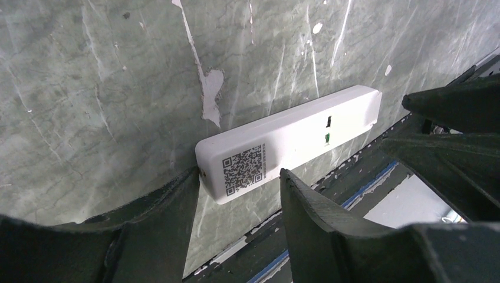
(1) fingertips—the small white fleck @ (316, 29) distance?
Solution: Approximately 10.4 centimetres.
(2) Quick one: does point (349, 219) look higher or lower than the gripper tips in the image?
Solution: Lower.
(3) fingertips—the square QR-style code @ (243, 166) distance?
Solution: Approximately 0.8 centimetres.
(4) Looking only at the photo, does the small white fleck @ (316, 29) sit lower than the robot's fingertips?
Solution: No.
